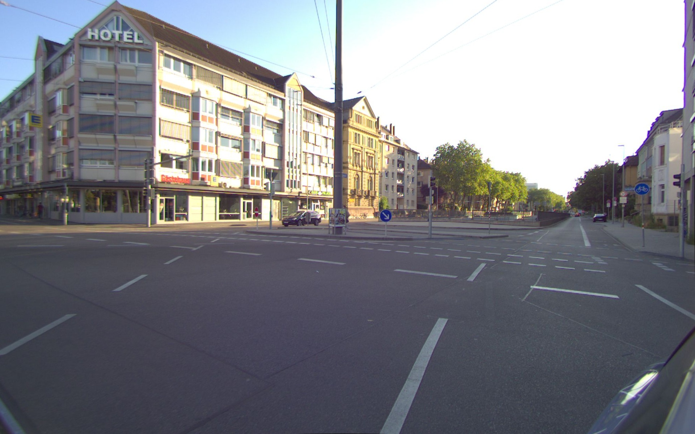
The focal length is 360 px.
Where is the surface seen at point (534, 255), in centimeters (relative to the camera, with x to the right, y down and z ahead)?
(659, 143, 1239)

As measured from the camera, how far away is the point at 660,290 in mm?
7126

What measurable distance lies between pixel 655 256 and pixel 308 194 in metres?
41.3

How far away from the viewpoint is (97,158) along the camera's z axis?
32848 mm

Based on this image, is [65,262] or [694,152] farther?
[694,152]

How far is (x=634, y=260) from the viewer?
12.0 m

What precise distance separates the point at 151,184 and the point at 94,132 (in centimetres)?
663

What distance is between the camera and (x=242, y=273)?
788 centimetres

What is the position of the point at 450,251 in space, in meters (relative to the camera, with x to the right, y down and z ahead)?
(3.77, 1.31, 12.62)

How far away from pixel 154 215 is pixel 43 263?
2737 cm

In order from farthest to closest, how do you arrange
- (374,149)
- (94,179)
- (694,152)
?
(374,149) → (94,179) → (694,152)

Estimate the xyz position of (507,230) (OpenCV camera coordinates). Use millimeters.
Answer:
(12165, 1294, 26528)

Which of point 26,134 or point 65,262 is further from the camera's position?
point 26,134

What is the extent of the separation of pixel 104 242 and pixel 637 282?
55.6 ft

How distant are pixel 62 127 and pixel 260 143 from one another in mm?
19643

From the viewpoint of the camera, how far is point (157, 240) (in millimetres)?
14840

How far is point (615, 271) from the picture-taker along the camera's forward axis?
9442 millimetres

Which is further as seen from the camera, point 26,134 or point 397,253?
point 26,134

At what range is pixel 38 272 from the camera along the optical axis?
7741 mm

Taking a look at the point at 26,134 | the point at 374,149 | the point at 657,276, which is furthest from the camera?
the point at 374,149

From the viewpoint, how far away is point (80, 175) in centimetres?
3259

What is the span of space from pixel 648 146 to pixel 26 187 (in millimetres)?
92694

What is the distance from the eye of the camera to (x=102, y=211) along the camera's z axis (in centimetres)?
3620
